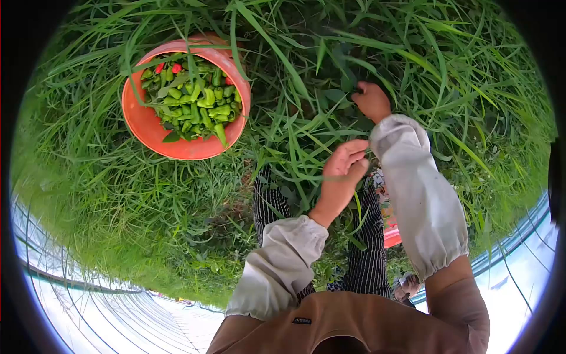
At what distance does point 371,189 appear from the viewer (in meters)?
0.647

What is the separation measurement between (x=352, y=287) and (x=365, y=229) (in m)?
0.197

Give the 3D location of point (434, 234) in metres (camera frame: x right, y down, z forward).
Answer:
(0.200, 0.068, 0.176)

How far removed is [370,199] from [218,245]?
893 mm

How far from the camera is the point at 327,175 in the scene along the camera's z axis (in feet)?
0.989

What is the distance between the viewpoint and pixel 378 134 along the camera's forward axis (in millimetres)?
292

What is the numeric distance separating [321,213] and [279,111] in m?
0.239

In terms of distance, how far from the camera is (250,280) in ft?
1.030

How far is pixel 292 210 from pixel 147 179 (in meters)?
0.575

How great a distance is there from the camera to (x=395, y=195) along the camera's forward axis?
276mm

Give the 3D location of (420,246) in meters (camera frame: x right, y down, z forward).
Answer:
(0.191, 0.090, 0.194)

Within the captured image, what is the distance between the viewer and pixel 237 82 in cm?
30.2

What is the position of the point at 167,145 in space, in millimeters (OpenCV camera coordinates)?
(-324, -103, 414)

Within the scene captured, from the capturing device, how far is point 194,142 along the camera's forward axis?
0.460m

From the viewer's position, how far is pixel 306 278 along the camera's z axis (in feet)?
1.073

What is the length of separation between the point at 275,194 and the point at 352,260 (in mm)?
330

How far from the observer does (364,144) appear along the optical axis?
0.309 m

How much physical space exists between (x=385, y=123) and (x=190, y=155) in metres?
0.467
